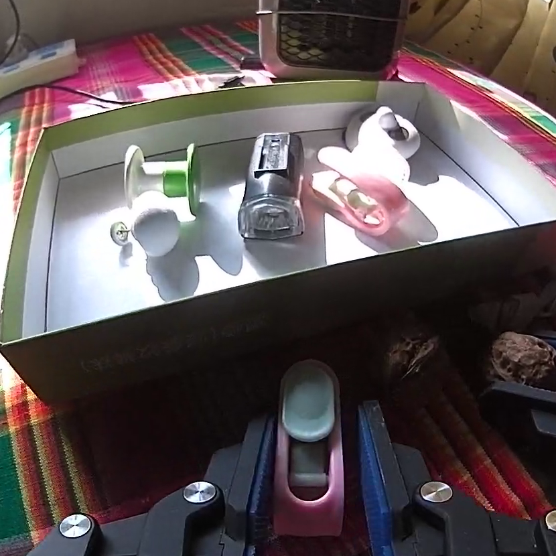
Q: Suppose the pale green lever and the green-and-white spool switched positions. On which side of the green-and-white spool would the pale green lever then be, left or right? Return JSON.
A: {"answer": "left"}
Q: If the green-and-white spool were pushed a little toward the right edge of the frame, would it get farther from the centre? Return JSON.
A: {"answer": "no"}
